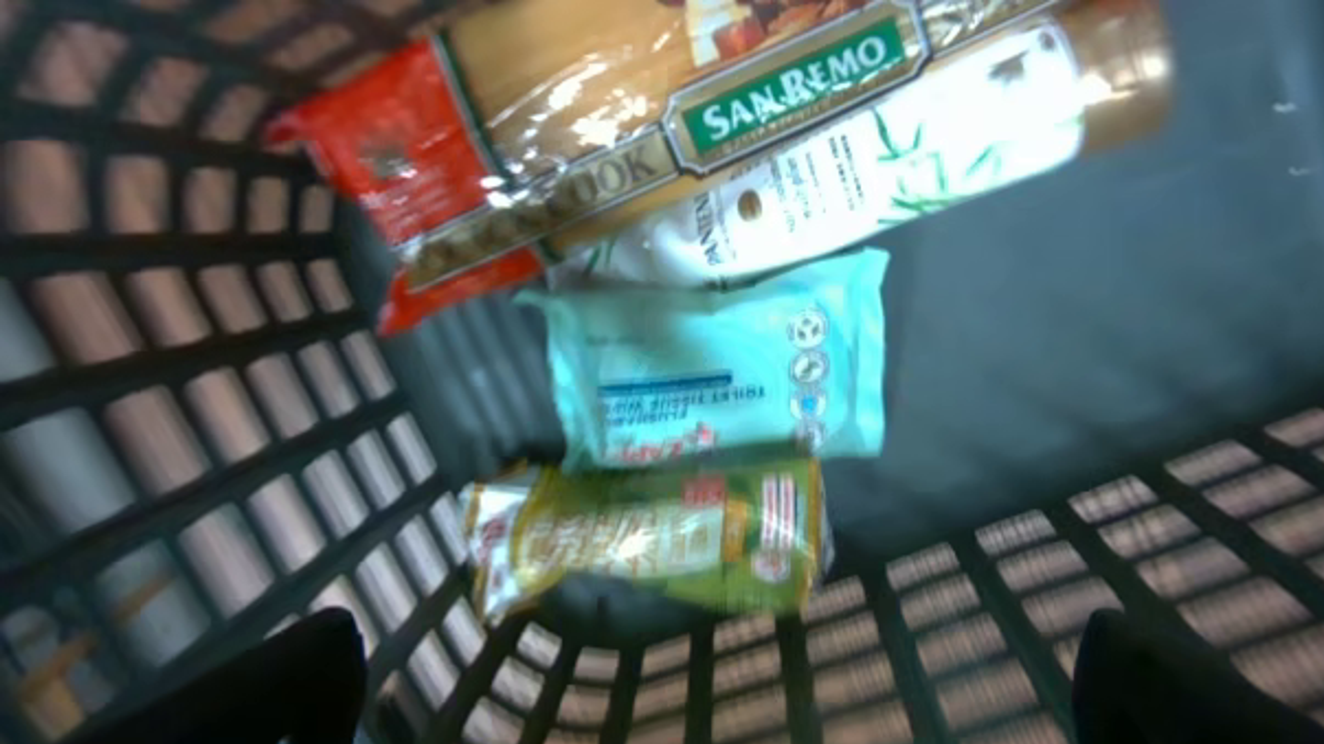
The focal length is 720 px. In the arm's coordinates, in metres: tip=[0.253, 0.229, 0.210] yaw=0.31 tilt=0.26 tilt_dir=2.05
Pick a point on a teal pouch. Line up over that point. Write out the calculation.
Teal pouch: at (694, 372)
Where the gripper would land: (723, 401)
Error right in the image ≈ -0.010 m
Error up in the image ≈ 0.011 m
Image right, in the arm's axes = (cos(yaw), sin(yaw)) = (cos(0.31), sin(0.31)) = (0.952, 0.305)
Image up, in the arm's axes = (-sin(yaw), cos(yaw)) = (-0.305, 0.952)
Move = error right × image right + error up × image up = -0.010 × (0.952, 0.305) + 0.011 × (-0.305, 0.952) = (-0.013, 0.007) m
New position = tip + move = (0.253, 0.229) + (-0.013, 0.007) = (0.240, 0.236) m
Distance to move = √((-0.013)² + 0.007²) = 0.015 m
Lined up to begin with (within 0.02 m)? 0.015 < 0.02, so yes
